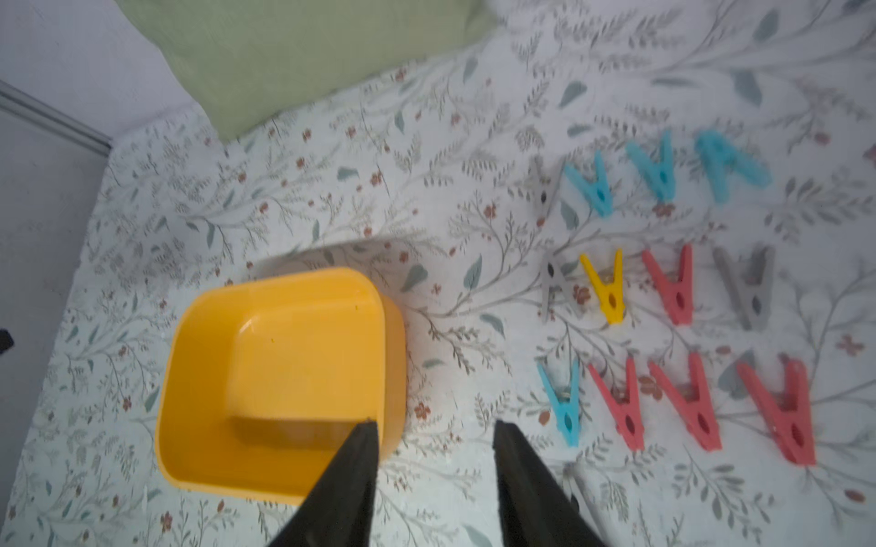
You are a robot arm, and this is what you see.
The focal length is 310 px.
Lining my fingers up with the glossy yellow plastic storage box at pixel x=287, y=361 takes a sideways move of 16.4 cm left.
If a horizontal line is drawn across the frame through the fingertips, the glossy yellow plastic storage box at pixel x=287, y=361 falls above it.
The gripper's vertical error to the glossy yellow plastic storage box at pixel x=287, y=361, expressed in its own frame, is 14.9 cm down.
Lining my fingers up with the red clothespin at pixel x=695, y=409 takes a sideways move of 17.0 cm right.
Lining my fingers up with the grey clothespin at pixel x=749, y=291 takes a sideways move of 21.0 cm right.
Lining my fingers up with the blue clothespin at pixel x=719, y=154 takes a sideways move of 21.4 cm right.
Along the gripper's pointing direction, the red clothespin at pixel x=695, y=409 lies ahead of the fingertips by 8.0 cm.
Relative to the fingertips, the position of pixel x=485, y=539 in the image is lower.
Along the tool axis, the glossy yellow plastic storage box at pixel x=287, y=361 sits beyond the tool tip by 19.5 cm.
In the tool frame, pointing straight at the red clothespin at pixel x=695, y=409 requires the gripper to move down.
